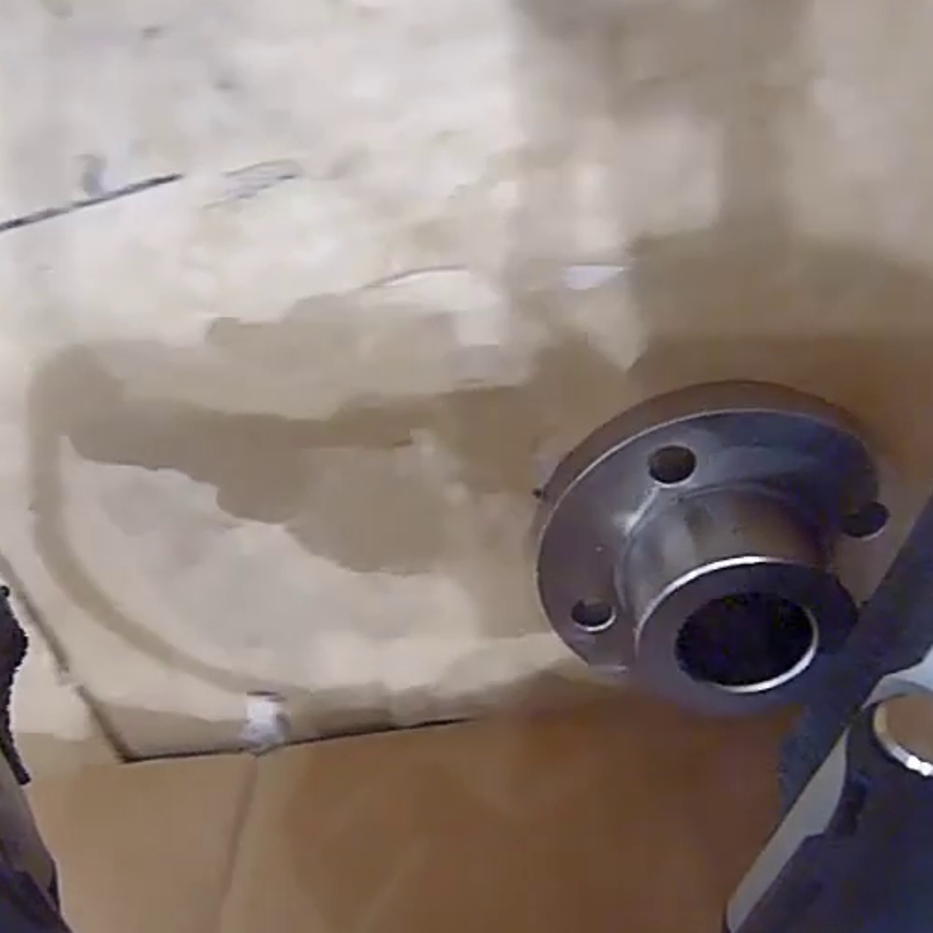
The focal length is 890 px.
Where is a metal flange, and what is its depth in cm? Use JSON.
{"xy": [703, 570], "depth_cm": 11.8}
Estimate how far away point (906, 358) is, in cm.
11.8
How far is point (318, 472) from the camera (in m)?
0.140
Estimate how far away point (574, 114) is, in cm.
10.7
